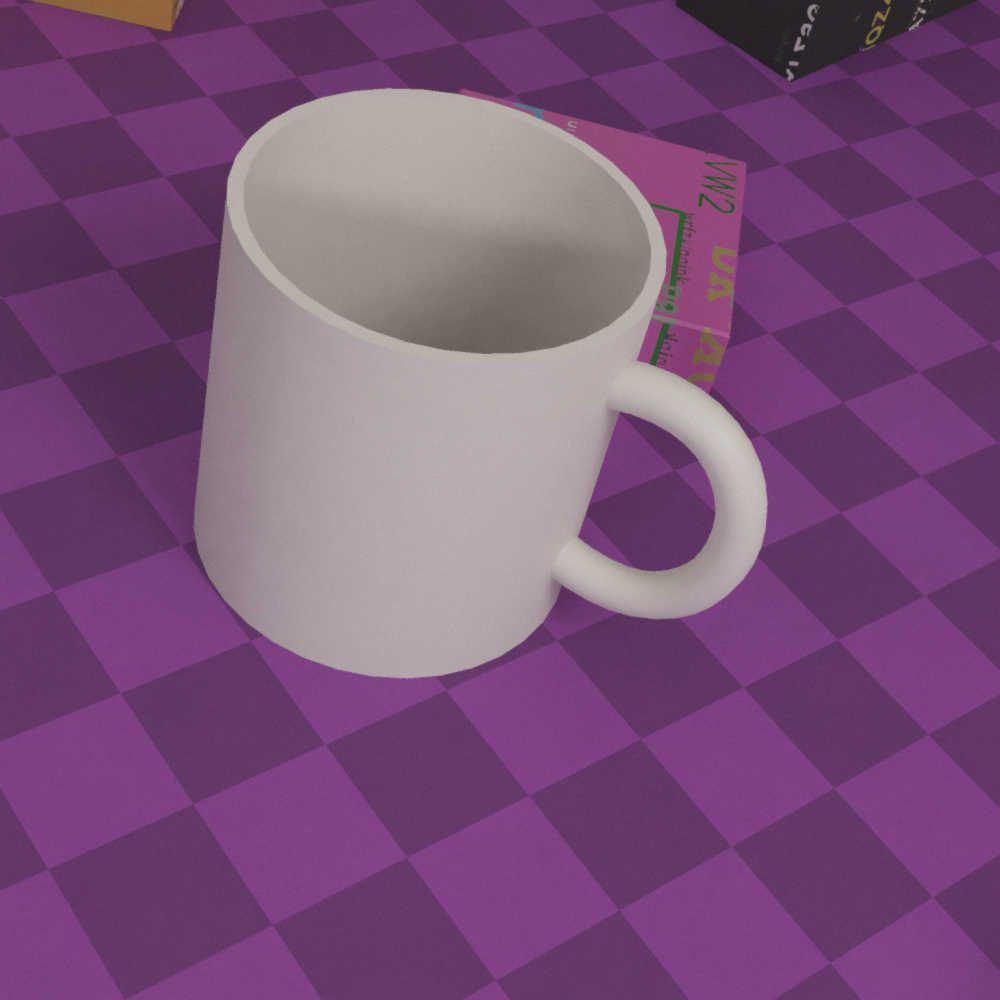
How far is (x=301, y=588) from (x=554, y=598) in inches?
2.41

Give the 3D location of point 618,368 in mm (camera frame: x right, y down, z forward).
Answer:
(22, -24, 320)

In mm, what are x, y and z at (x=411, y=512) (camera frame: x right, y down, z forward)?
(-17, 2, 322)

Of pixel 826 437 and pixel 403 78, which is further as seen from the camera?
pixel 403 78

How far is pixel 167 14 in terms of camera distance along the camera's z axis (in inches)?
19.84

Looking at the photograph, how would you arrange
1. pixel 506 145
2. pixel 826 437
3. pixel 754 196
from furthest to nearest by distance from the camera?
pixel 754 196
pixel 826 437
pixel 506 145

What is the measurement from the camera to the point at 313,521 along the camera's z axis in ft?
1.082

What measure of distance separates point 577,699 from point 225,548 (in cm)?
8.0

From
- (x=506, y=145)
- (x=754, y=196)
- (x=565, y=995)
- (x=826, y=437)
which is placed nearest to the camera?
(x=565, y=995)

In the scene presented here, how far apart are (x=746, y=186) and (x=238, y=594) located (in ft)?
0.752

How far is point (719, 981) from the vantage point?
1.060 ft

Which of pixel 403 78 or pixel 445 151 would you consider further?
pixel 403 78

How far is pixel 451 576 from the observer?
33.7 cm

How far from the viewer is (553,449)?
32.2 cm

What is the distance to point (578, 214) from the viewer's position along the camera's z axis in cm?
35.7

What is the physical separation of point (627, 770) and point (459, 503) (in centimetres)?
7.1

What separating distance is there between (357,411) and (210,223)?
162 millimetres

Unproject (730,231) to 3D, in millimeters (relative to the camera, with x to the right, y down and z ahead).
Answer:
(60, -69, 447)

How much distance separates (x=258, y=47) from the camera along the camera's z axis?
0.512 metres

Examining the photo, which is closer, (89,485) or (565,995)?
(565,995)

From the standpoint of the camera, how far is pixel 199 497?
14.39 inches

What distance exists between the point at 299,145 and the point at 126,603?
10.0cm

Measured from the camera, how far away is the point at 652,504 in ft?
1.342
